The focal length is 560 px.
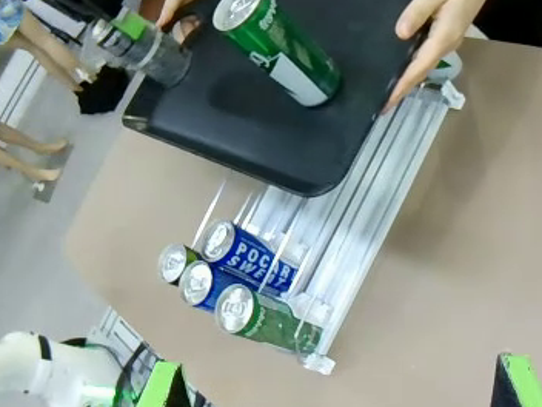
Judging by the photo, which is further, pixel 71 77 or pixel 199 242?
pixel 71 77

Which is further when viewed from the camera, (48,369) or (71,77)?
(71,77)

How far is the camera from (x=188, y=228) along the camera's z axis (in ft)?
2.948

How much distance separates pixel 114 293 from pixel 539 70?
763mm

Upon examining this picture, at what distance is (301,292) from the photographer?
0.700 meters

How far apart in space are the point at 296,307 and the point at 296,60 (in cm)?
31.1

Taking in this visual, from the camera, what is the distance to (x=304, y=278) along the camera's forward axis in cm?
70.1

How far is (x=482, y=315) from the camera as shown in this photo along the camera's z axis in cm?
54.8

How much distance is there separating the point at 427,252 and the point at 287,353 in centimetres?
21.6

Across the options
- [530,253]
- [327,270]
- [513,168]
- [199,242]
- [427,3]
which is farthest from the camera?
[199,242]

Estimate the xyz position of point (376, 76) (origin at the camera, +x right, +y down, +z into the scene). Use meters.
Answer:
(0.101, -0.124, 0.532)

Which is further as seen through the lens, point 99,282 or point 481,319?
point 99,282

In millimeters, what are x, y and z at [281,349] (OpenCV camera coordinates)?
(9, 165, 628)

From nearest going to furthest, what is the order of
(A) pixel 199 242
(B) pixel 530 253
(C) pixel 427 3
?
(C) pixel 427 3, (B) pixel 530 253, (A) pixel 199 242

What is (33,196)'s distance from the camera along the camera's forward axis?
338.8 cm

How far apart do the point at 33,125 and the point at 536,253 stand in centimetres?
395.0

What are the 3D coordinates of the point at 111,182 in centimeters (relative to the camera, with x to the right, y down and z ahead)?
(-32.4, -4.1, 111.0)

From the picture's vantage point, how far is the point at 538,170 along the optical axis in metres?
0.566

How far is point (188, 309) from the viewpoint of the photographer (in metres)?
0.827

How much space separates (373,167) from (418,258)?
14.1cm

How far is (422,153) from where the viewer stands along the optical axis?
2.180ft

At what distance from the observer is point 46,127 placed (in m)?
3.680

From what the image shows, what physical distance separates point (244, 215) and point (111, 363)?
501 millimetres
